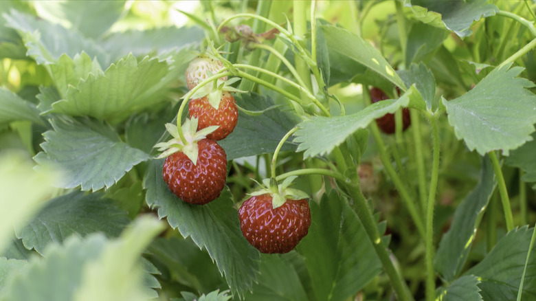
Find the depth of the plant stem at 393,174. I need it in inches. 13.8 inches
What's the depth of the green leaf at 206,228 in this frame? I need it in inches. 12.1 inches
Which has more distance from the camera: the point at 119,98 or the ripe red strawberry at 274,223? the point at 119,98
In terms of distance from the camera, does the point at 89,28 exceed the green strawberry calyx at 189,138? yes
So how far away from us is the curved stem at 502,190 in this picture? I need it in inches. 13.0 inches
Is it the point at 475,109 or the point at 184,258 that's closer to the camera? the point at 475,109
